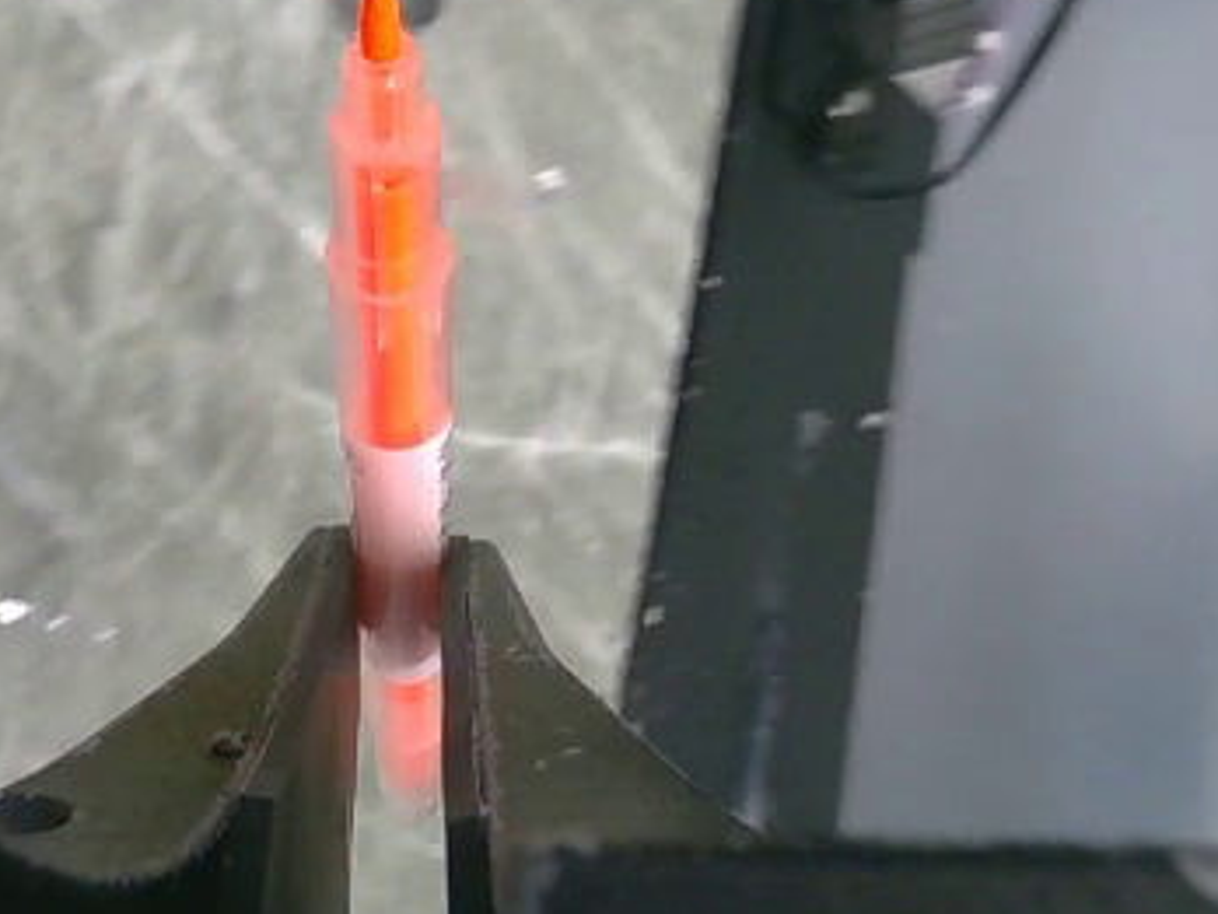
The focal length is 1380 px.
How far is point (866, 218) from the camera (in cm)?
55.4
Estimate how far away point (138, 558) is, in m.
0.347
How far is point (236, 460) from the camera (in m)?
0.367
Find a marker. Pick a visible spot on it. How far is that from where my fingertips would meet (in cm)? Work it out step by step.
Where the fingertips would meet: at (409, 568), depth ≈ 14.9 cm
Marker: at (386, 239), depth ≈ 10.7 cm
Ahead = object depth − fingertip depth = 10.7 − 14.9 = -4.2 cm
Right of the fingertips ≈ 0.0 cm
Down from the fingertips ≈ -3.0 cm
Total distance = √(ahead² + right² + down²) = √((-4.2)² + 0.0² + (-3.0)²) = 5.2 cm
